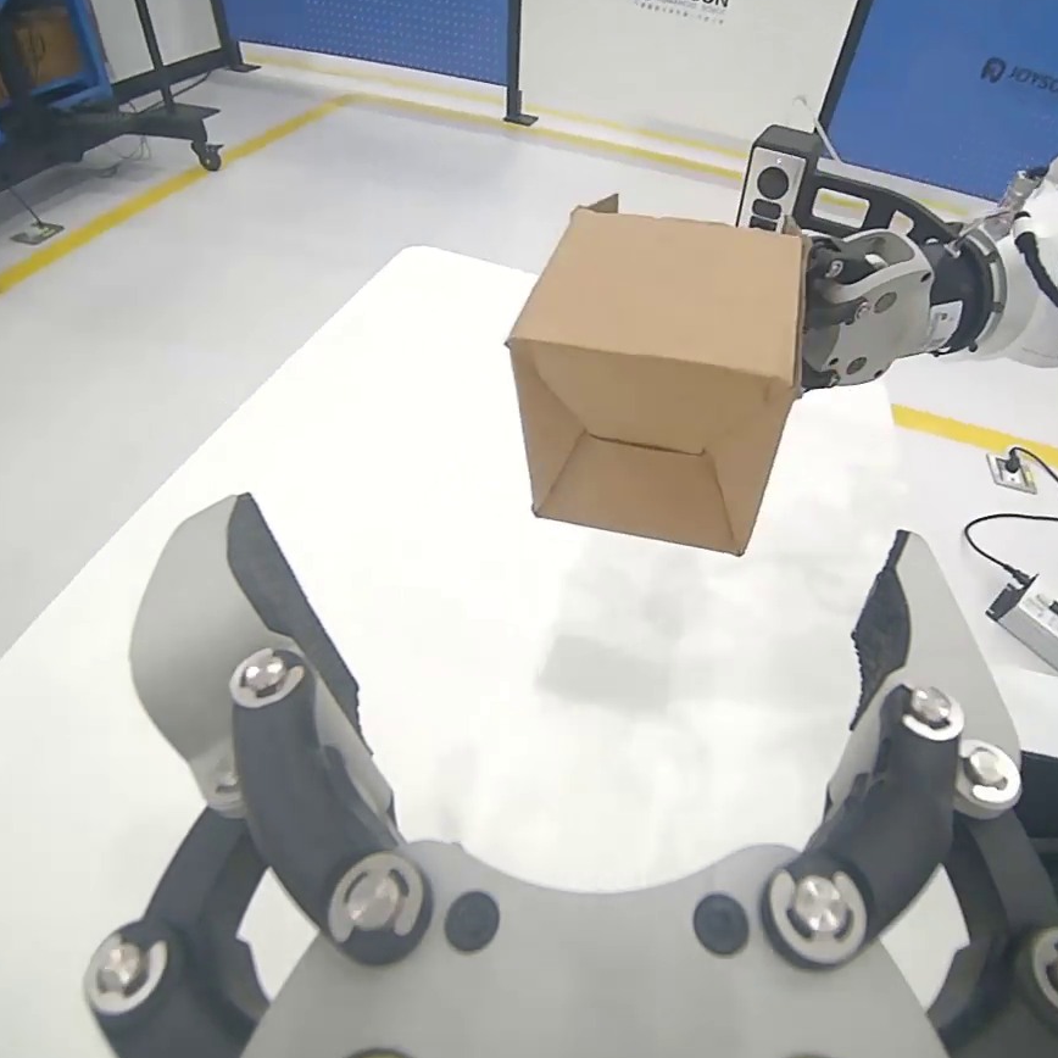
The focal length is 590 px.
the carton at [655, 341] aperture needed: 80 millimetres.
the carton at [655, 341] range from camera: 159 millimetres.
